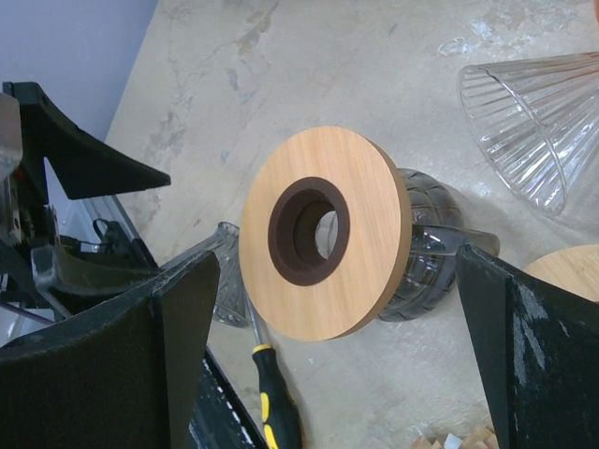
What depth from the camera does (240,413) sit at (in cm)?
40.4

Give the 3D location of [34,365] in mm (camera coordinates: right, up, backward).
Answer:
(-39, -21, -62)

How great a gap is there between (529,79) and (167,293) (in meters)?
0.18

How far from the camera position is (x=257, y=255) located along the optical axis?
253 millimetres

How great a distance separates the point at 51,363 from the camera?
66 millimetres

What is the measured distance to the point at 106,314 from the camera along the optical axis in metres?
0.09

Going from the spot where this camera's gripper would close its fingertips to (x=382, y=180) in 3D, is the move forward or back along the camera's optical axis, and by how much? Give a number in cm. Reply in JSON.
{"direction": "forward", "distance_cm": 5.1}

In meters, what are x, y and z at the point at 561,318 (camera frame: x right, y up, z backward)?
(0.051, -0.018, -0.074)

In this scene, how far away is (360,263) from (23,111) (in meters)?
0.22

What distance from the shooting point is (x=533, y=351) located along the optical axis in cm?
8.2

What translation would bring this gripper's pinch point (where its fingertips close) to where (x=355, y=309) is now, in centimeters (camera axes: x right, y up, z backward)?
(1.7, -1.3, -5.0)

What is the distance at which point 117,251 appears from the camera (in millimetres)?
609

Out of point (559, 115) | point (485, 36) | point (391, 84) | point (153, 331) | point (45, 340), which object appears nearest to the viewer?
point (45, 340)

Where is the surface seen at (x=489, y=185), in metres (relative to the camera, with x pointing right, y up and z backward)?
(0.127, 0.026, -0.262)

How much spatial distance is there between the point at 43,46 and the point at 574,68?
703 millimetres

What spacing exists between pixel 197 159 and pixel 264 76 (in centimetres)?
13.7

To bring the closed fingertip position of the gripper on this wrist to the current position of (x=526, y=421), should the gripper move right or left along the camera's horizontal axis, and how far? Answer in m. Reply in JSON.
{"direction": "right", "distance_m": 0.040}

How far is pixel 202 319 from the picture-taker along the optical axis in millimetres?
131

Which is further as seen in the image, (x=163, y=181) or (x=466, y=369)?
(x=163, y=181)

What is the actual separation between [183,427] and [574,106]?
0.22 m

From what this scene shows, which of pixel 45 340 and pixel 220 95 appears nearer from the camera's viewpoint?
pixel 45 340

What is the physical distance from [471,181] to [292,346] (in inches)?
8.23

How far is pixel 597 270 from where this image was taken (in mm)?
194

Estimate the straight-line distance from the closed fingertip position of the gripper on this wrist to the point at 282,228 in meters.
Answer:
0.10

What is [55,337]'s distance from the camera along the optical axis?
78 millimetres

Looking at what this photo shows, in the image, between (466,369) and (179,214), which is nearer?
(466,369)

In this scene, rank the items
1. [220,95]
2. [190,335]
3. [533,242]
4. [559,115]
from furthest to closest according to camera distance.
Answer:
[220,95], [533,242], [559,115], [190,335]
